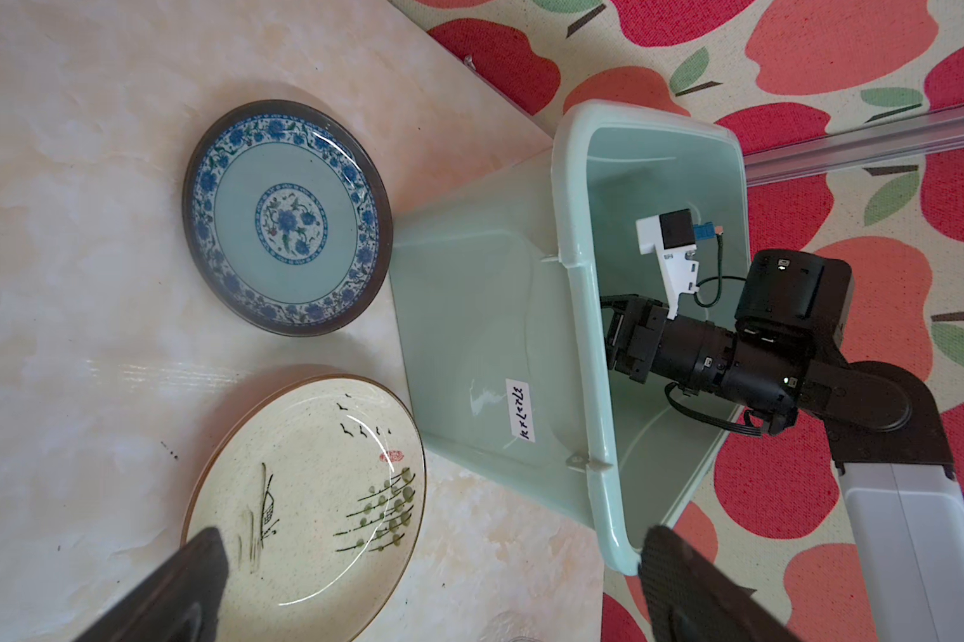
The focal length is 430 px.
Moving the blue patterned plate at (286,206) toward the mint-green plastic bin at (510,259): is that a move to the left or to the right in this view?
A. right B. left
A
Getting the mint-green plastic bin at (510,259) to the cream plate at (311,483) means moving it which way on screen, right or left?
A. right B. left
B
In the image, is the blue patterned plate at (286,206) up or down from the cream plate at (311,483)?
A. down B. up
B
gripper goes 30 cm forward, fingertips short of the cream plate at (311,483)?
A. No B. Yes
A
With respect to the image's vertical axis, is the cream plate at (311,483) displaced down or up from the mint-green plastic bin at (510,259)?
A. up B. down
B
